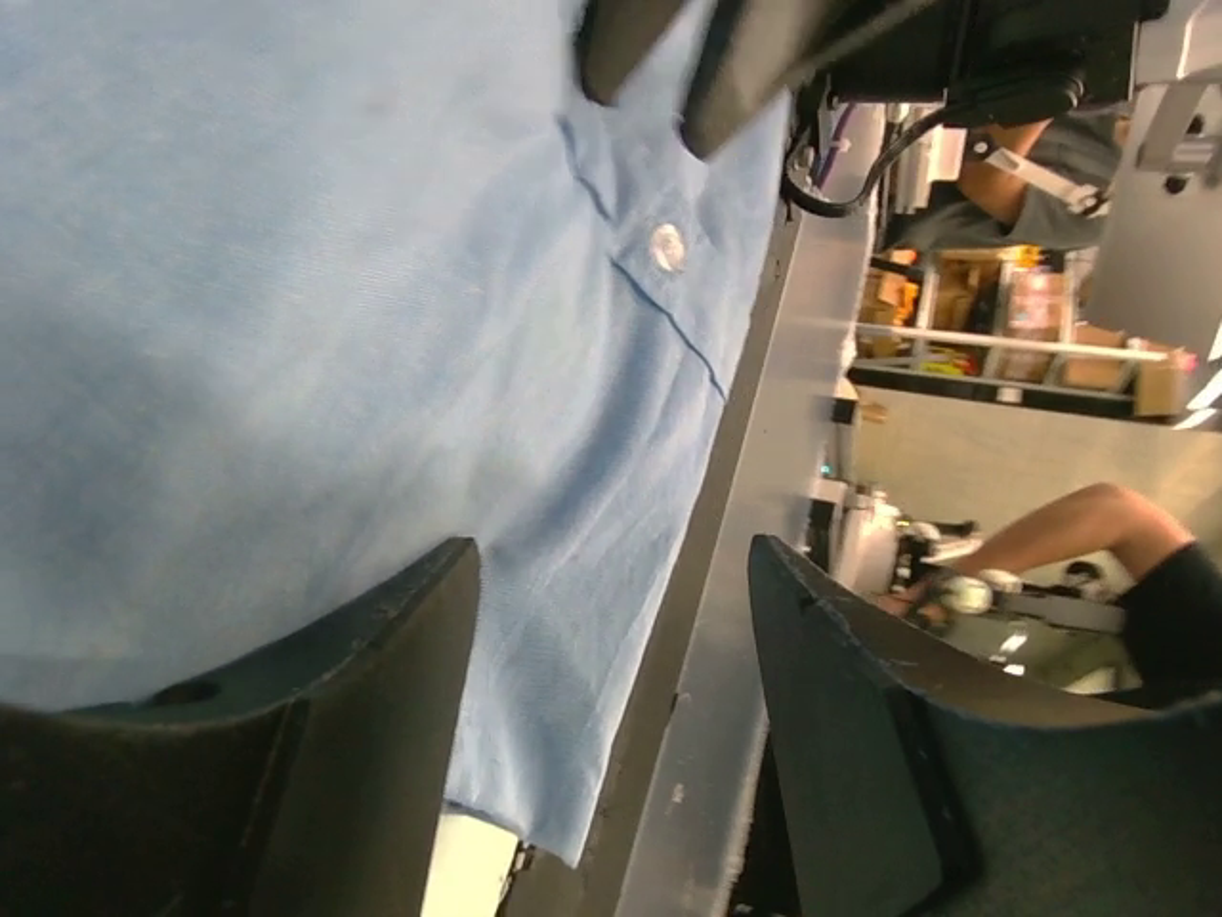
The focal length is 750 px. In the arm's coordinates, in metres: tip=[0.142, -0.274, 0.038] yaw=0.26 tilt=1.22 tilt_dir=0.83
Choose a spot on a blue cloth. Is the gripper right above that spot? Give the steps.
Blue cloth: pixel (340, 310)
Going straight down, the gripper lands at: (495, 518)
Offset right in the picture ≈ -0.034 m
Offset up in the picture ≈ 0.050 m
Picture right, in the arm's axes = (cos(yaw), sin(yaw)) = (cos(0.26), sin(0.26)) = (0.966, 0.257)
Picture up, in the arm's axes = (-sin(yaw), cos(yaw)) = (-0.257, 0.966)
Move = offset right · picture right + offset up · picture up = -0.034 · (0.966, 0.257) + 0.050 · (-0.257, 0.966) = (-0.046, 0.040) m
Goal = tip + move = (0.142, -0.274) + (-0.046, 0.040) = (0.096, -0.234) m
Length of the move = √((-0.046)² + 0.040²) = 0.061 m
Lined up (within 0.02 m)? 0.061 ≥ 0.02, so no
